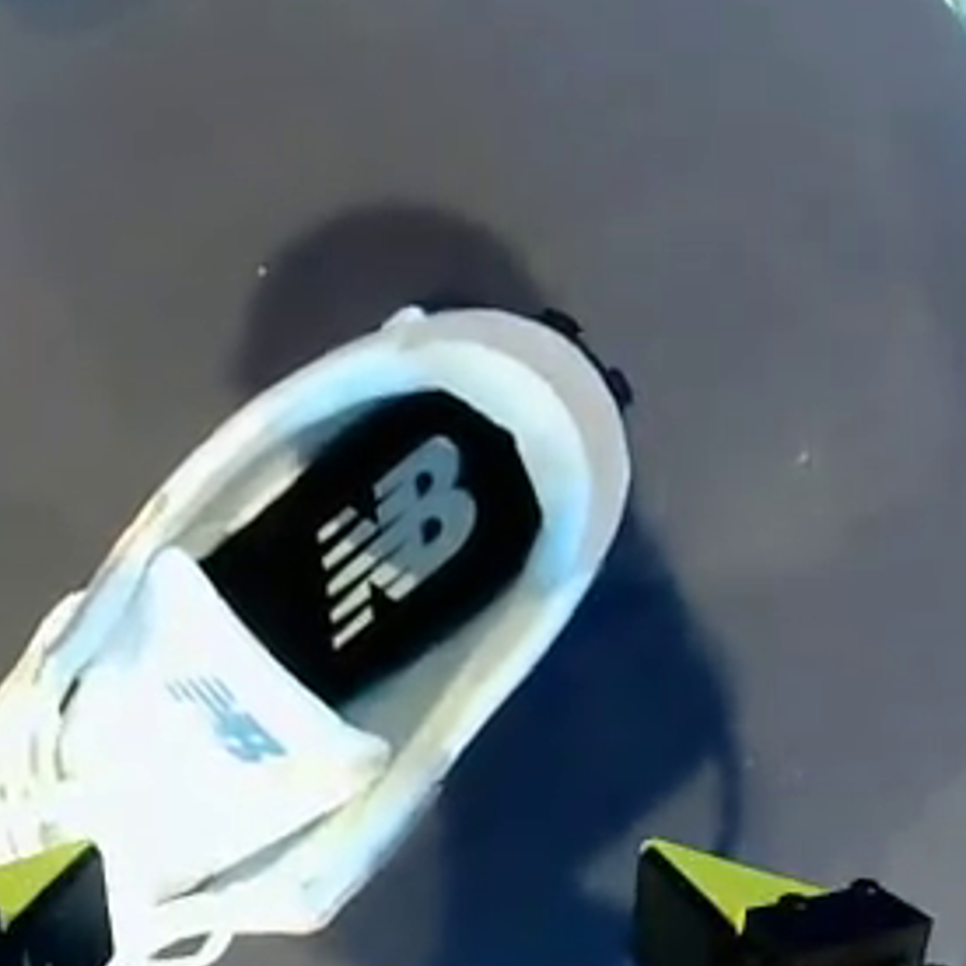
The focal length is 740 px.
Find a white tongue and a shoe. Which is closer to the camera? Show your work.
White tongue: pixel (183, 715), depth ~ 15.8 cm
Shoe: pixel (295, 645), depth ~ 20.2 cm
Compare the depths: 15.8 < 20.2
Answer: white tongue
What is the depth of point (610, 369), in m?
0.231
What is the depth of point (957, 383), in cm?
22.2
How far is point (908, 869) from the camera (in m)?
0.251
